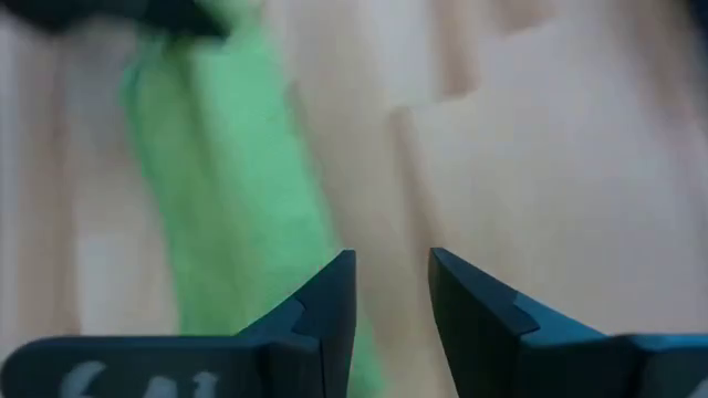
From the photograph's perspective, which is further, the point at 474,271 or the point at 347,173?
the point at 347,173

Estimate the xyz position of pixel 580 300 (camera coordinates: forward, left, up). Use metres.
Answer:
(0.158, -0.099, -0.043)

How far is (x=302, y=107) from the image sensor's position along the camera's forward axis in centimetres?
18.8

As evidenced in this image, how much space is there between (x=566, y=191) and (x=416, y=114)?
7.9 cm

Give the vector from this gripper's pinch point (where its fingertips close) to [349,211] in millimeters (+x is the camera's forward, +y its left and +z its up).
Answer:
(67, 14, 15)

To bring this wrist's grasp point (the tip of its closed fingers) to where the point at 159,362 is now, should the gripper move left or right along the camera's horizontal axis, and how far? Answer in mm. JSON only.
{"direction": "left", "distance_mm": 30}

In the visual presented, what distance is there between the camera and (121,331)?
0.186m

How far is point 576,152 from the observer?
0.543 ft

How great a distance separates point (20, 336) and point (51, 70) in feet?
0.509

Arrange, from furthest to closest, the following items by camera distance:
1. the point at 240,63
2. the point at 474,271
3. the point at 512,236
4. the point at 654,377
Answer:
the point at 240,63, the point at 512,236, the point at 474,271, the point at 654,377

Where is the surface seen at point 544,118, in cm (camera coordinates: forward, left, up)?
(16.9, -8.9, 4.0)

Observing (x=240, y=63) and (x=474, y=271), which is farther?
(x=240, y=63)

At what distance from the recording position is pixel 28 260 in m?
0.199

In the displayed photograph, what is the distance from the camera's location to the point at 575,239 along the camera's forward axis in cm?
16.1

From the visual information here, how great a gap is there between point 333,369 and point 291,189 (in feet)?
0.399

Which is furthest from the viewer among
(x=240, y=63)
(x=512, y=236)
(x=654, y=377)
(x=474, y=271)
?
(x=240, y=63)

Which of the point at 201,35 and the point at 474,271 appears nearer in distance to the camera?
the point at 474,271

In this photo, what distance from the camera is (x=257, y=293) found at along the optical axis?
17.3 centimetres

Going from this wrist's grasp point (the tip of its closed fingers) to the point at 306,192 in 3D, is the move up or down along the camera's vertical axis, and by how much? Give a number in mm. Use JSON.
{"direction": "up", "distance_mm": 24}

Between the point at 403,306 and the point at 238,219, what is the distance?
0.298ft

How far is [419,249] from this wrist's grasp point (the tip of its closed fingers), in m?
0.064

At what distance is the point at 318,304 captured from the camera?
7.0cm

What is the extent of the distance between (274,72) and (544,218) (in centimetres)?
15.4

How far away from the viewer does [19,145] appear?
0.211m

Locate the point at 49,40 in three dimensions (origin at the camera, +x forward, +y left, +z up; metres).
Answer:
(0.218, 0.189, 0.100)

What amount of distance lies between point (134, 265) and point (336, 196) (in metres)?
0.115

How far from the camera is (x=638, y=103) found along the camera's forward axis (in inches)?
6.46
